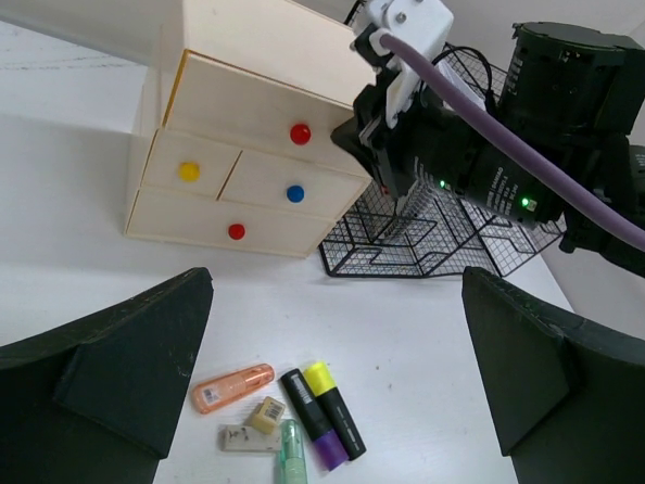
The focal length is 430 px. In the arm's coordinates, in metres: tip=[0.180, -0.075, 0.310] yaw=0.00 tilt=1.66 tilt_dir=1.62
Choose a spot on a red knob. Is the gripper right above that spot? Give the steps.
Red knob: pixel (300, 134)
Going straight down, the gripper lands at: (149, 483)
Error right in the image ~ 0.014 m
Error up in the image ~ 0.242 m
Image right, in the arm's axes = (cos(yaw), sin(yaw)) = (cos(0.00), sin(0.00)) = (1.000, 0.000)
Image up, in the arm's axes = (-sin(yaw), cos(yaw)) = (0.000, 1.000)
Move = error right * image right + error up * image up = 0.014 * (1.000, 0.000) + 0.242 * (0.000, 1.000) = (0.014, 0.242) m
New position = tip + move = (0.180, -0.075) + (0.014, 0.242) = (0.194, 0.167) m
Distance to move = sqrt(0.014**2 + 0.242**2) = 0.242 m
Lined up (within 0.02 m)? 0.242 >= 0.02, so no
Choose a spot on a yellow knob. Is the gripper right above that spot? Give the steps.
Yellow knob: pixel (189, 169)
Going straight down, the gripper lands at: (149, 483)
Error right in the image ~ -0.062 m (as if seen from straight overhead; perspective puts the point's pixel right of the landing spot)
Error up in the image ~ 0.225 m
Image right, in the arm's axes = (cos(yaw), sin(yaw)) = (cos(0.00), sin(0.00)) = (1.000, 0.000)
Image up, in the arm's axes = (-sin(yaw), cos(yaw)) = (0.000, 1.000)
Move = error right * image right + error up * image up = -0.062 * (1.000, 0.000) + 0.225 * (0.000, 1.000) = (-0.062, 0.225) m
New position = tip + move = (0.180, -0.075) + (-0.062, 0.225) = (0.118, 0.150) m
Distance to move = sqrt((-0.062)**2 + 0.225**2) = 0.233 m
Lined up (within 0.02 m)? 0.233 >= 0.02, so no
